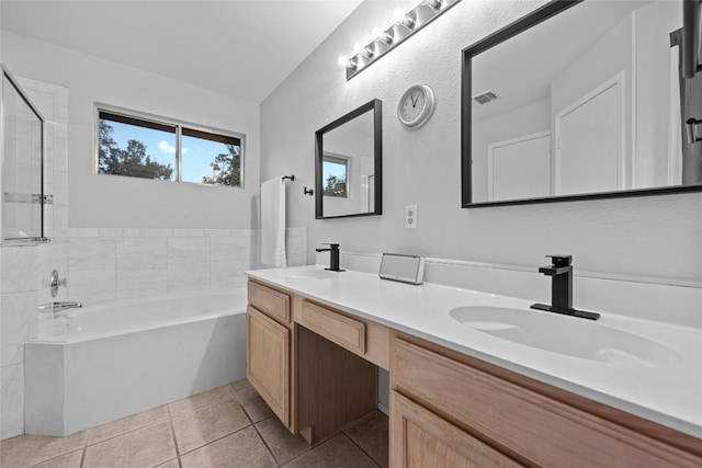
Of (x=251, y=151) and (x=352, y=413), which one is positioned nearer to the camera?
(x=352, y=413)

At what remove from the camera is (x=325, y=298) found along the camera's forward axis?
1.04 m

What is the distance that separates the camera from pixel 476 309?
0.91 meters

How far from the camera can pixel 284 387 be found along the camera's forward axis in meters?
1.36

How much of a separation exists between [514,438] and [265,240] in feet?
7.76

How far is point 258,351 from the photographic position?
1.62 m

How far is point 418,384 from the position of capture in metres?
0.72

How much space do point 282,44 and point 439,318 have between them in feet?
7.40

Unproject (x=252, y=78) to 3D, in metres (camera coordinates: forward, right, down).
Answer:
(2.60, -0.89, -1.40)

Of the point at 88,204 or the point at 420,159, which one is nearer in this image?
the point at 420,159

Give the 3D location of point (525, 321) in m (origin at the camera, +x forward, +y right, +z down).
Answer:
(0.86, 0.53, 0.26)

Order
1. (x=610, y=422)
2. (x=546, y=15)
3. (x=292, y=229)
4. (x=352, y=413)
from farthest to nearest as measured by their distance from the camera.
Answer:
(x=292, y=229) > (x=352, y=413) > (x=546, y=15) > (x=610, y=422)

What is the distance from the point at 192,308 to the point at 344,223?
1.72 m

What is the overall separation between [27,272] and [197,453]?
4.47 ft

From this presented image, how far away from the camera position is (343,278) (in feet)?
4.98

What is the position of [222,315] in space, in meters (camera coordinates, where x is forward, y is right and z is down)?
(2.02, -0.91, 0.57)

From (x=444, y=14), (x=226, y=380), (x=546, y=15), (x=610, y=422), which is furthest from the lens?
(x=226, y=380)

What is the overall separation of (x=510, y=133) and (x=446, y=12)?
0.66m

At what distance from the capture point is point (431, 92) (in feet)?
4.33

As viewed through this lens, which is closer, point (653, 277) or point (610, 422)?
point (610, 422)

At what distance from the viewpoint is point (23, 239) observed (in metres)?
1.66

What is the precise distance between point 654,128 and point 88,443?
101 inches

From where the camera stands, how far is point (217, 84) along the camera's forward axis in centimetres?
270
